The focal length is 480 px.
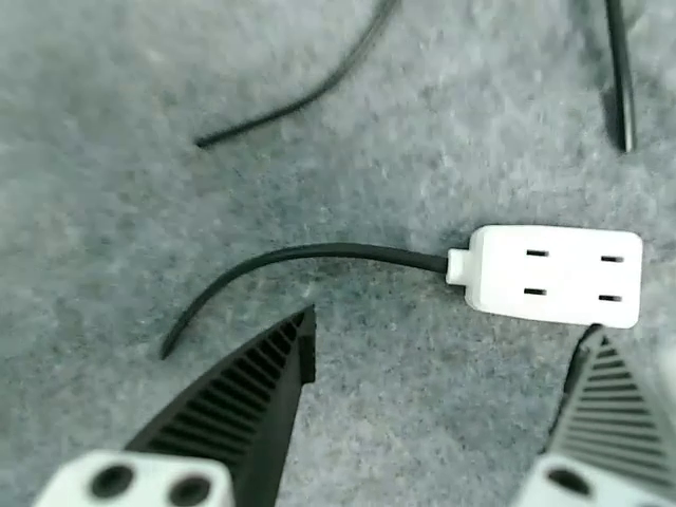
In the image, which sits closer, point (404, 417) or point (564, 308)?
point (564, 308)

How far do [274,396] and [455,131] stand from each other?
0.117 metres

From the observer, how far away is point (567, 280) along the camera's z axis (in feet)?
0.478

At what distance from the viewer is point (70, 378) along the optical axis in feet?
0.640

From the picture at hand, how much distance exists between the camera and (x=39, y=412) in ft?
0.650

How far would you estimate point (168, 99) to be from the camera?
18.8cm

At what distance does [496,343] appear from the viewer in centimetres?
16.8

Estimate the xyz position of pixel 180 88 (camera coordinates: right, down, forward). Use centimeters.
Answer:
(-6.1, -6.5, 18.7)

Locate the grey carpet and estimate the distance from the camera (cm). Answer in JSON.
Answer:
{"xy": [317, 180], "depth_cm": 17.7}

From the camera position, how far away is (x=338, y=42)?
177 millimetres

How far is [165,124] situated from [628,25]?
170 mm

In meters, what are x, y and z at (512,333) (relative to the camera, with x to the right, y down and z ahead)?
(0.061, 0.028, 0.167)

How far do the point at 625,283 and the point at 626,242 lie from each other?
12mm

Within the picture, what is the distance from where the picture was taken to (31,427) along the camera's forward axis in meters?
0.199

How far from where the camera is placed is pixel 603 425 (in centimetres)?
8.3

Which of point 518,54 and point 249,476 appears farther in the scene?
point 518,54

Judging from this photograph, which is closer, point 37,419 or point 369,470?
point 369,470

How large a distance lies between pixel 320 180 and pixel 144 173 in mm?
72
